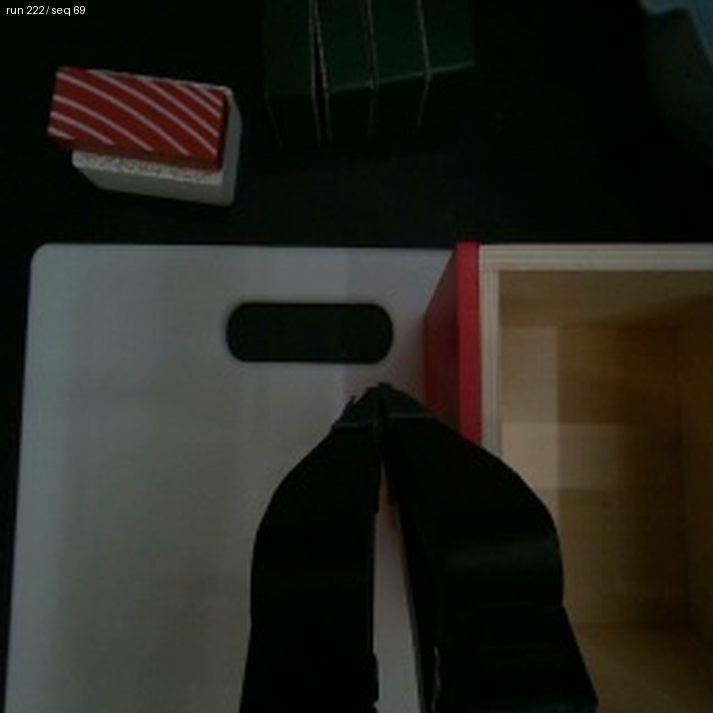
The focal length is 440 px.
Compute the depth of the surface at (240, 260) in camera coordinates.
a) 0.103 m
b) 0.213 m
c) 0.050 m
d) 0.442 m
b)
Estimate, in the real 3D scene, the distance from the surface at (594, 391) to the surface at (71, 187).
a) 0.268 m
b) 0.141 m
a)
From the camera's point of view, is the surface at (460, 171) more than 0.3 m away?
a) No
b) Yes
a)
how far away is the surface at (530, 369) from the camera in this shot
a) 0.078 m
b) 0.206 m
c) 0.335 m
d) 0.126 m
b)
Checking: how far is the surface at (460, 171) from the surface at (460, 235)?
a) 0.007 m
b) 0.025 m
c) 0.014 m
b)
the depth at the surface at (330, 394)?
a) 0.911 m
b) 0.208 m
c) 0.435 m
b)
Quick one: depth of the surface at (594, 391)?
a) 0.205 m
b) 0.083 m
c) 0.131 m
a)
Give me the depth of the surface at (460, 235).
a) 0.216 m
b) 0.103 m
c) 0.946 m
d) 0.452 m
a)
